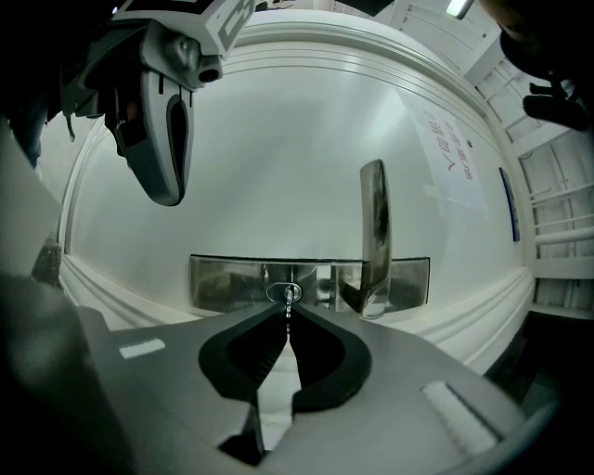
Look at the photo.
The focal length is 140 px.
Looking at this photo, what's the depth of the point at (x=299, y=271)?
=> 15.4 cm
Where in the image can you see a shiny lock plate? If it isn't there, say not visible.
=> (x=223, y=283)
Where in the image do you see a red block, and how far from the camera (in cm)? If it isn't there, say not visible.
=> not visible
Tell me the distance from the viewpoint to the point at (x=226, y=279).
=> 15.4 cm
